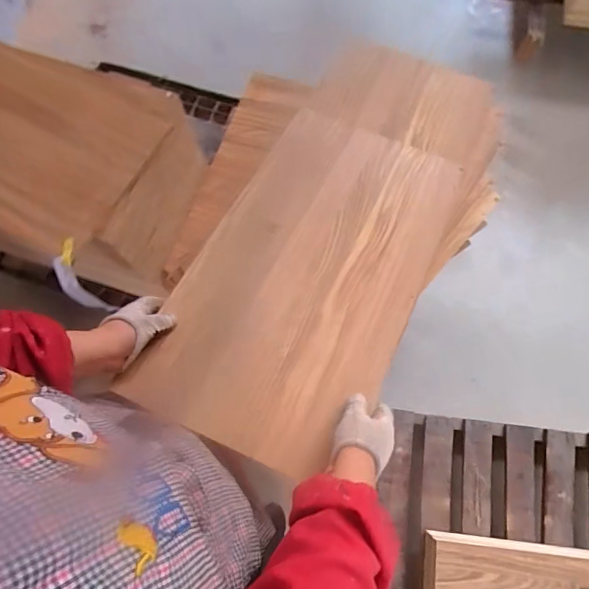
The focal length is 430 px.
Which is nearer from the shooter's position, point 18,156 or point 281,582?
point 281,582

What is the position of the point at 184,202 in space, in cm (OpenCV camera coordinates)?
(-27.4, -22.8, 111.0)

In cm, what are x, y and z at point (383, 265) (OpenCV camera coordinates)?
(14.3, -4.4, 68.3)

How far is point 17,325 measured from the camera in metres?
0.45

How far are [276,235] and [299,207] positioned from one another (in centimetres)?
7.0

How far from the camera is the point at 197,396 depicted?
22.37 inches

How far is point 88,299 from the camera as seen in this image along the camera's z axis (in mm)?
846

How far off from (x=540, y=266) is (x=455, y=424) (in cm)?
55.5

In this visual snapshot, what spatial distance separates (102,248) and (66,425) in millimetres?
689

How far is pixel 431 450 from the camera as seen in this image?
3.639 feet

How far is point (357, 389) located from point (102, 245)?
59.6 centimetres

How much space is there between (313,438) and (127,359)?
0.850 ft

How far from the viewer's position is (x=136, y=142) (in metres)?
0.85

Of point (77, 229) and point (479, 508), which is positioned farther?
point (479, 508)

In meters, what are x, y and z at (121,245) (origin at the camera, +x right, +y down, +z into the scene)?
(-0.352, -0.096, 0.898)

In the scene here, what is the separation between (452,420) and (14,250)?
1.33m

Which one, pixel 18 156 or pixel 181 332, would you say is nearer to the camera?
pixel 181 332

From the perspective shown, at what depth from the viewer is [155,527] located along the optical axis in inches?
9.66

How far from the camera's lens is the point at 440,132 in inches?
32.51

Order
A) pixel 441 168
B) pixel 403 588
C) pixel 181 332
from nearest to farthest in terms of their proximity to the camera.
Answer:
pixel 181 332
pixel 441 168
pixel 403 588

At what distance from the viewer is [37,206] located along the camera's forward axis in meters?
0.82

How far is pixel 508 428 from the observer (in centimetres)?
111.7

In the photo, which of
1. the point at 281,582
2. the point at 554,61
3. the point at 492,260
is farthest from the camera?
the point at 554,61
